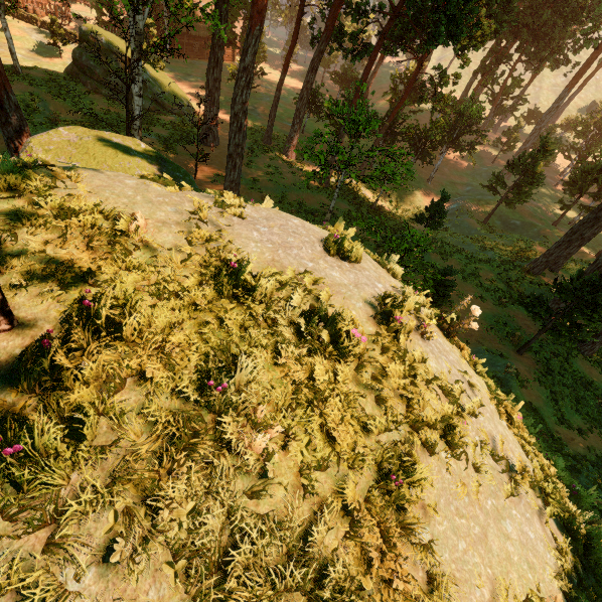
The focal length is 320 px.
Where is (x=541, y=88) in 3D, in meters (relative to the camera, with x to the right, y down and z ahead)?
(53.15, -47.18, 70.22)

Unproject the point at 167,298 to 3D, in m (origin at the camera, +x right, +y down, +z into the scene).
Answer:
(-1.37, -0.03, 3.33)

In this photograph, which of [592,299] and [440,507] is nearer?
[440,507]

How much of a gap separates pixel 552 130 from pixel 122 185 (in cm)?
6220

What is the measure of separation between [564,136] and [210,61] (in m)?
72.8

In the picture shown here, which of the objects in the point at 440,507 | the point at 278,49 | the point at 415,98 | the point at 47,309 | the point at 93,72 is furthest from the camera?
the point at 278,49

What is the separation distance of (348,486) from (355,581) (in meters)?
0.60

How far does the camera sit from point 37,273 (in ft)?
10.0

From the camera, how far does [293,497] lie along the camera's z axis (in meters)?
2.56

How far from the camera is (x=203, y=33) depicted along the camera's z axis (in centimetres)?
4680

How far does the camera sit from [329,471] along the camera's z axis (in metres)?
2.80

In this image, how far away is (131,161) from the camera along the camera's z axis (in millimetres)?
7726

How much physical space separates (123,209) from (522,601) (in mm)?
5838

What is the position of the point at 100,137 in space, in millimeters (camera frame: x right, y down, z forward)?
(-4868, -3971, 7775)

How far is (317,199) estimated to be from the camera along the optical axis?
24183 mm

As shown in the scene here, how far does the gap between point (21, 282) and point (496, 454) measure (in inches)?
213

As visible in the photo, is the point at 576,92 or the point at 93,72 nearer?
the point at 93,72

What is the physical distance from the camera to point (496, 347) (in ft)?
55.2

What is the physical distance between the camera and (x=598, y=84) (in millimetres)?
71538

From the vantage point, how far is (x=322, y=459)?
9.10ft

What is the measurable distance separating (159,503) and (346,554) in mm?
1379

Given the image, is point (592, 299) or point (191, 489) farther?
point (592, 299)

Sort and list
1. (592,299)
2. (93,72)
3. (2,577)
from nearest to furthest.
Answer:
(2,577) → (592,299) → (93,72)
